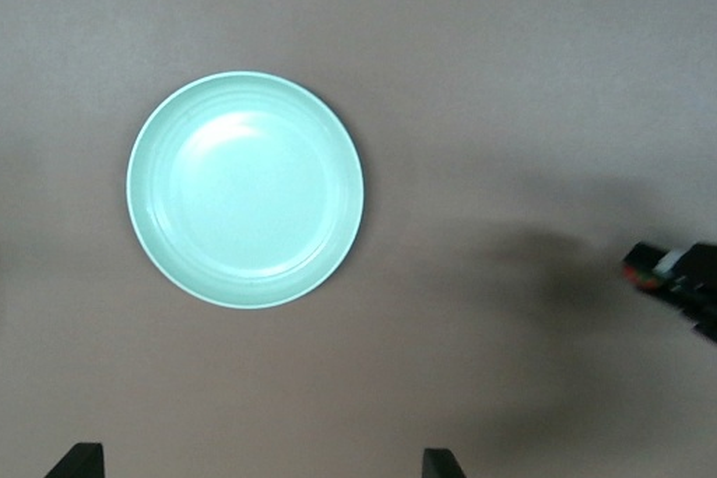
- Would lifting the pale mint-green plate seen at (245, 190) straight up in the picture leave it on the left side of the image?
- Yes
- Which vertical rule-of-thirds line is the pale mint-green plate seen at (245, 190) nearer to: right or left?
- Left
